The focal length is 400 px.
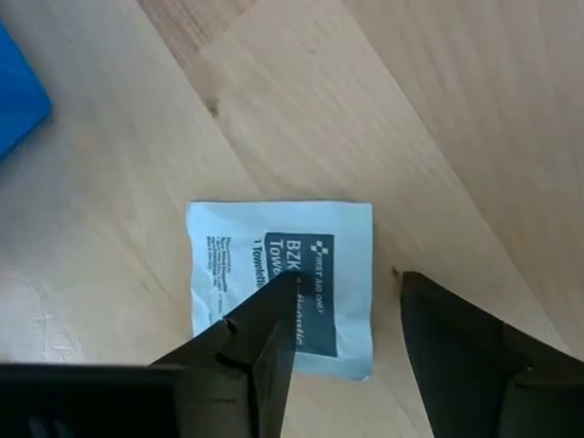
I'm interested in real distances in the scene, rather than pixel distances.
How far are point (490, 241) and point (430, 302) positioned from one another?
24mm

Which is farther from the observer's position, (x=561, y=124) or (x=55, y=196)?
(x=55, y=196)

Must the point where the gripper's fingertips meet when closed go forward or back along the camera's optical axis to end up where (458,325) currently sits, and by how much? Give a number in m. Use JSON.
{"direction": "back", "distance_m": 0.036}

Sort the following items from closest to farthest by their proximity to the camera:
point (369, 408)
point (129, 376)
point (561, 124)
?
1. point (129, 376)
2. point (561, 124)
3. point (369, 408)

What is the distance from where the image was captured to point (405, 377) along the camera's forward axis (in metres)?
0.105

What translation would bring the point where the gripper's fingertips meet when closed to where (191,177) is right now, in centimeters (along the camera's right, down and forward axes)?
(-4.1, -3.2, 0.3)

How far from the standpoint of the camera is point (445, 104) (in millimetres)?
91

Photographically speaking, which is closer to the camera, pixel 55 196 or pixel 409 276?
pixel 409 276

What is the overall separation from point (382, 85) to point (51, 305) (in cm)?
12.9

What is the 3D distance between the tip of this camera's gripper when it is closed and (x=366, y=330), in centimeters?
1.3

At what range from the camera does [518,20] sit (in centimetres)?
8.5

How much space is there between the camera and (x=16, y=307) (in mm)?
141

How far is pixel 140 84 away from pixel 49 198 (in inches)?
1.98

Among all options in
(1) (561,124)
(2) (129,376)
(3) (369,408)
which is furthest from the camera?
(3) (369,408)

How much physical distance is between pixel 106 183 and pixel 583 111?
0.126m

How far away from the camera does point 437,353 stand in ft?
0.264

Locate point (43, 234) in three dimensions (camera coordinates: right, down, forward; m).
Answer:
(-0.082, 0.005, 0.131)

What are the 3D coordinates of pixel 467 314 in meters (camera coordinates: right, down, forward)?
(0.035, 0.019, 0.077)

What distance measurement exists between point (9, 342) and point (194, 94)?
0.118m

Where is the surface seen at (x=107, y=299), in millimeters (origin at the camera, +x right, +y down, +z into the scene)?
(-60, 26, 129)

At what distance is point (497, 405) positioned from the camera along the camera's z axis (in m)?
0.060

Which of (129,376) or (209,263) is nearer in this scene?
(129,376)

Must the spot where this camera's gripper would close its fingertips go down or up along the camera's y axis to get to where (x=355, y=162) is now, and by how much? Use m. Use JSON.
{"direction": "up", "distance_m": 0.035}

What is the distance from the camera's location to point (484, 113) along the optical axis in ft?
0.294

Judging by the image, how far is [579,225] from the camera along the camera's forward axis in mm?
88

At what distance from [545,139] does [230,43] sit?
8.0 centimetres

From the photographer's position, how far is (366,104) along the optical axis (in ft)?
0.315
